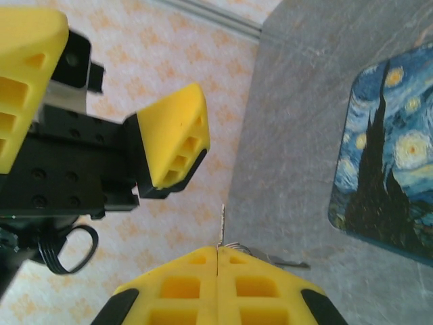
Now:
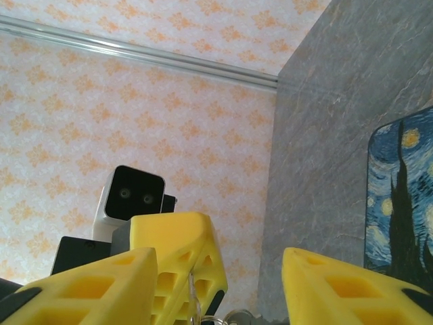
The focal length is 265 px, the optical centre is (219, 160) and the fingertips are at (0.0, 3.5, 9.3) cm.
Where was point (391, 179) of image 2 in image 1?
[369, 115]
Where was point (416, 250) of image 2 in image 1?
[381, 176]
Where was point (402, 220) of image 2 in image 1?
[373, 152]
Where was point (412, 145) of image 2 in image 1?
[394, 83]
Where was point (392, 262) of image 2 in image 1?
[357, 189]
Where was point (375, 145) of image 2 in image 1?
[359, 85]
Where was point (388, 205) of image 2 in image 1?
[362, 140]
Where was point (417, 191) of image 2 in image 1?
[391, 125]
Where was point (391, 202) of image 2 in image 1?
[365, 137]
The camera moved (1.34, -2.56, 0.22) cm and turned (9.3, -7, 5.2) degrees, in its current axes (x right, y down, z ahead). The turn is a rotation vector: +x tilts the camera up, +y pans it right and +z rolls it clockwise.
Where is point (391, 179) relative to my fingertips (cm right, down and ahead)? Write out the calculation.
Match in image 1: (369, 115)
Lens distortion: small
Corrected for the turn = (369, 115) rotated by (-9.3, 7, -5.2) degrees = (408, 141)
Shift in y = 141 - 179 = -38 px
Pixels from centre = 141 - 160 = -19 px
Depth = (focal length * move down - pixels from centre * move ahead) / shift = (265 * (-2.56) - (-19) * 0.22) / (-38) = (-678.4 - (-4.18)) / (-38) = -674.22 / (-38) = 17.7 cm
Right of the camera = (x - centre x) * depth / focal length = (391 - 219) * 17.7 / 265 = 11.5 cm
Down from the camera = (y - centre y) * depth / focal length = (179 - 160) * 17.7 / 265 = 1.3 cm
From the fingertips = (right, down, depth) - fingertips = (11.5, 1.3, 17.7) - (0.0, 3.5, 9.3) = (11.5, -2.2, 8.4) cm
Is that point where the fingertips would close? no
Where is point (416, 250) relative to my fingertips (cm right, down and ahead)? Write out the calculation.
Match in image 1: (381, 176)
Lens distortion: small
Corrected for the turn = (381, 176) rotated by (-9.3, 7, -5.2) degrees = (436, 205)
Shift in y = 205 - 250 = -45 px
Pixels from centre = 205 - 160 = 45 px
Depth = (focal length * move down - pixels from centre * move ahead) / shift = (265 * (-2.56) - 45 * 0.22) / (-45) = (-678.4 - 9.9) / (-45) = -688.3 / (-45) = 15.3 cm
Right of the camera: about 11.5 cm
Down from the camera: about 5.3 cm
From the fingertips = (right, down, depth) - fingertips = (11.5, 5.3, 15.3) - (0.0, 3.5, 9.3) = (11.5, 1.8, 6.0) cm
Is that point where the fingertips would close? no
